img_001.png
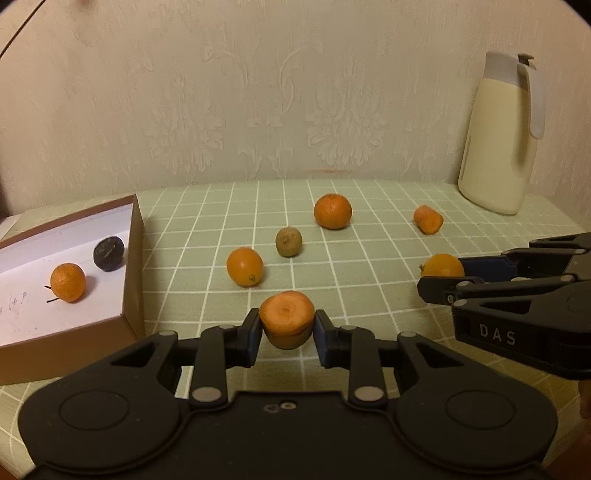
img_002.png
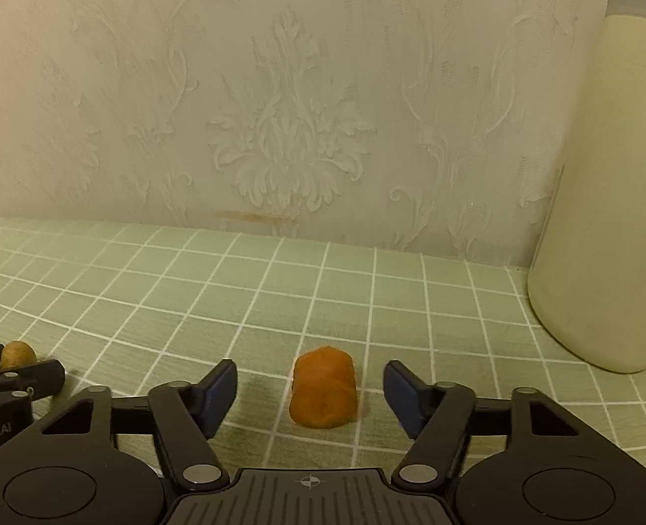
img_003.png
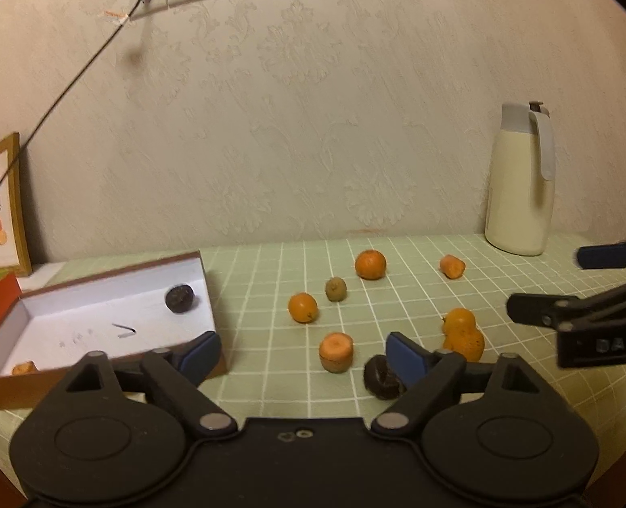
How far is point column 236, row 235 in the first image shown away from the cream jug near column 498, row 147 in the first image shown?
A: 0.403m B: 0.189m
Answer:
A
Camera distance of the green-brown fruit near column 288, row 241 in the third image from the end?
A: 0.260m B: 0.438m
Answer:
A
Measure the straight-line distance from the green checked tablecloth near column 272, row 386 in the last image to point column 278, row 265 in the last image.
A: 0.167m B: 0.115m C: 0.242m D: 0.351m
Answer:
C
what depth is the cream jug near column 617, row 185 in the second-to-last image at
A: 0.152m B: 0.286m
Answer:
A
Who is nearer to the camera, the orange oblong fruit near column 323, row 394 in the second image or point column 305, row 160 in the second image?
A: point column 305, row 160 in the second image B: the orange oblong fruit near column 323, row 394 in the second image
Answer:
B
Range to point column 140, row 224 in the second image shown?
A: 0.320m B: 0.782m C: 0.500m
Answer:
A
